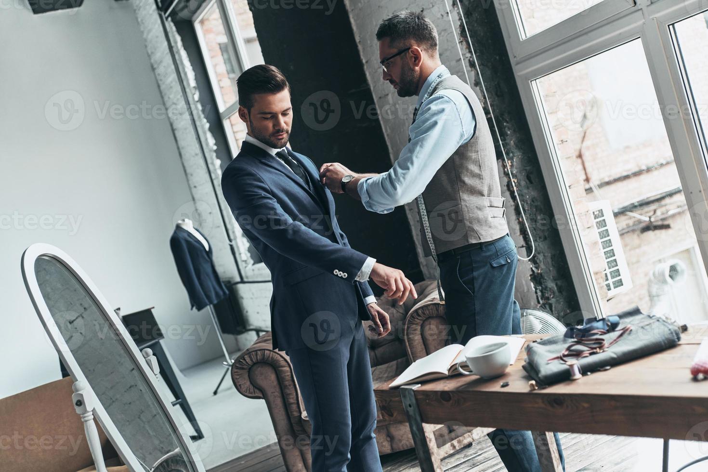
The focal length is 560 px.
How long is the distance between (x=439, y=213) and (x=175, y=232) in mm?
3550

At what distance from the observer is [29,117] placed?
5.91m

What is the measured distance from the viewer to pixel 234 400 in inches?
187

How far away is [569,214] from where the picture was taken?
2.69 m

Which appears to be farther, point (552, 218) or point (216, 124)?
point (216, 124)

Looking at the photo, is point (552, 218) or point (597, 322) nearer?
point (597, 322)

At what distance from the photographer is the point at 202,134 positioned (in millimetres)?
6086

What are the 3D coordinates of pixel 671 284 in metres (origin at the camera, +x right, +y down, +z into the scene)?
(1.32, 0.20, 2.32)

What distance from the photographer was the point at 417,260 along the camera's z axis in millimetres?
3646

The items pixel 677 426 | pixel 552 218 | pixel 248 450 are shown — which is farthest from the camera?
pixel 248 450

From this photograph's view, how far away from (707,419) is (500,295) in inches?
35.9

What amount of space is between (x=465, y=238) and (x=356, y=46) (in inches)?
88.7

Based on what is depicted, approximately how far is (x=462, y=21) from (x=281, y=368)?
187 centimetres

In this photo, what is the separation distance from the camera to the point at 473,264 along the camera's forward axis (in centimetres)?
171

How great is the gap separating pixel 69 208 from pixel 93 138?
0.84 meters

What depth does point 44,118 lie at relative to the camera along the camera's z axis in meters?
5.99

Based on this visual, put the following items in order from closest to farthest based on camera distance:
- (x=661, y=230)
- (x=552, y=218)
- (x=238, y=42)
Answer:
(x=661, y=230) < (x=552, y=218) < (x=238, y=42)

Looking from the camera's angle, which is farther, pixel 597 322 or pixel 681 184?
pixel 681 184

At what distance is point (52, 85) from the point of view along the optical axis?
6.09 m

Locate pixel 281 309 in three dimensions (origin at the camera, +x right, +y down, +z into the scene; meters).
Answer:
(-0.22, 0.22, 1.66)

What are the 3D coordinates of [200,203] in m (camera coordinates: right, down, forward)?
(-1.81, -0.38, 6.60)

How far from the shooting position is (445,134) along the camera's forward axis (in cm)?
161

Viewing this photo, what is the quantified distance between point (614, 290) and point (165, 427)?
6.67 feet
